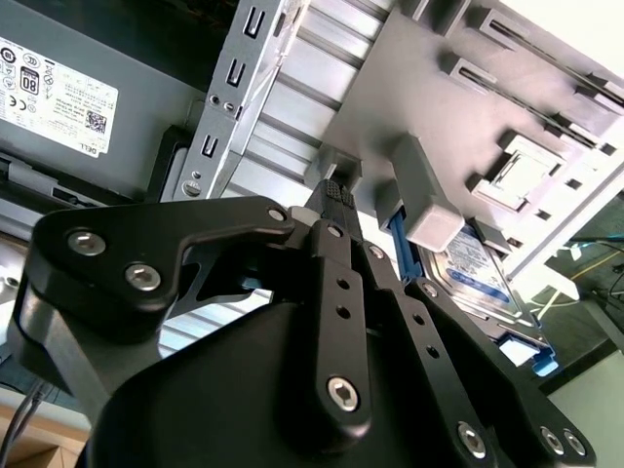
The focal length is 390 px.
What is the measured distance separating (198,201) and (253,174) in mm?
290

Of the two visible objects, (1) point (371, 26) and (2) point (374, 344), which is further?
(1) point (371, 26)

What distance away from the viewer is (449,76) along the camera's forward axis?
1.056 ft

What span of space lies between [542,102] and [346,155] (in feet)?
0.568

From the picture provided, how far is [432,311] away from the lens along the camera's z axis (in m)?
0.114

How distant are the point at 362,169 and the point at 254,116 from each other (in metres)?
0.108

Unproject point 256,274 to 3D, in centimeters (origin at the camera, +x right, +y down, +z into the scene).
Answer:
(-1.6, 1.3, 11.8)

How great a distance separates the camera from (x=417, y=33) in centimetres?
30.6

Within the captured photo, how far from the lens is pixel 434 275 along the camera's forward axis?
27.6cm

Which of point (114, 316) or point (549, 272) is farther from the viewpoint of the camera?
point (549, 272)

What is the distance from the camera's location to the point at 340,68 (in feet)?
1.075

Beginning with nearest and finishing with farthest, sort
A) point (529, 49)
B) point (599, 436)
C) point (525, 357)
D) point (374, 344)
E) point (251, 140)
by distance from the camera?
point (374, 344), point (525, 357), point (529, 49), point (251, 140), point (599, 436)

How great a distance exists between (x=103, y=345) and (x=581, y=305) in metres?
1.833

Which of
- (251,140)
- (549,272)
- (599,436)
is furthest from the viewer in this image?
(599,436)

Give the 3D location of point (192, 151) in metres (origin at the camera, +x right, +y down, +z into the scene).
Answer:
(-0.059, -0.040, 0.191)

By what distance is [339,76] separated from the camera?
1.087ft

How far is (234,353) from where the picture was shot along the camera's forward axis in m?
0.070

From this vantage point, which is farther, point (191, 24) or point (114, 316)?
point (191, 24)

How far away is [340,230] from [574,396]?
209.8 centimetres

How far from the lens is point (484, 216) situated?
1.280 feet

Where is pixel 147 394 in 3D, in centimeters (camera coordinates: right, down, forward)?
(-2.4, 2.4, 5.6)

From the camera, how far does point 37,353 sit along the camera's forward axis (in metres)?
0.078

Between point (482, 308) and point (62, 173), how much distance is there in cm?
28.1
